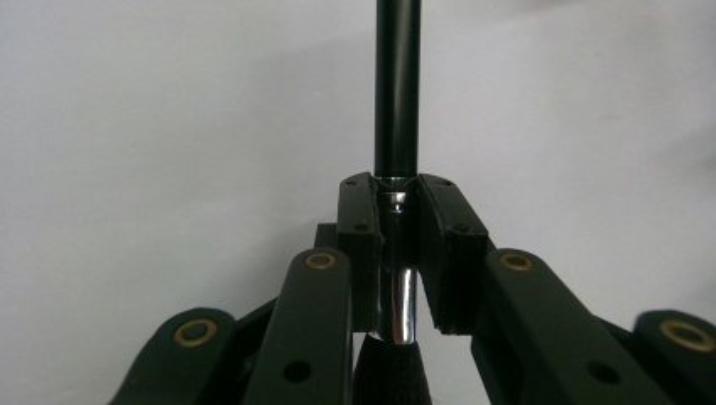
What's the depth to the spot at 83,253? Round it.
approximately 5 in
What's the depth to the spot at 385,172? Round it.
approximately 4 in
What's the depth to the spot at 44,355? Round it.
approximately 5 in
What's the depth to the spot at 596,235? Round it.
approximately 8 in
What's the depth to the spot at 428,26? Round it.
approximately 6 in
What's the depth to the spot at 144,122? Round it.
approximately 5 in
